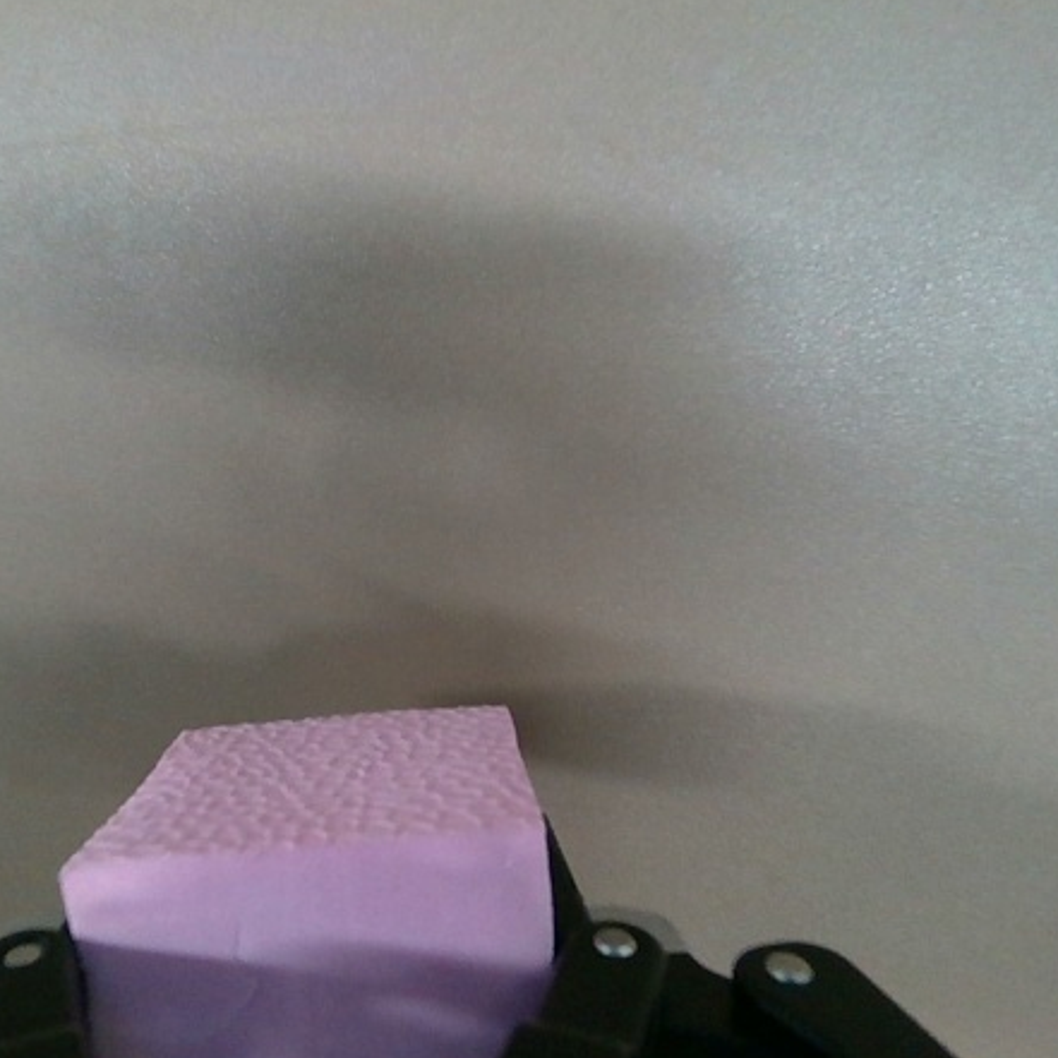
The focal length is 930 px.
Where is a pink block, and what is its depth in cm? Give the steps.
Location: (313, 903)
Endpoints: (67, 915), (549, 892)
Apparent size = √((549 - 67)² + (915 - 892)²) = 483 px
Actual size ≈ 6.0 cm
Depth = focal length · actual size / apparent size = 930 · 6.0 / 483 = 11.6 cm
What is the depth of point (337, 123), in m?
0.189
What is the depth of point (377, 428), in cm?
20.1
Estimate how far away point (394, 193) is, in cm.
18.9
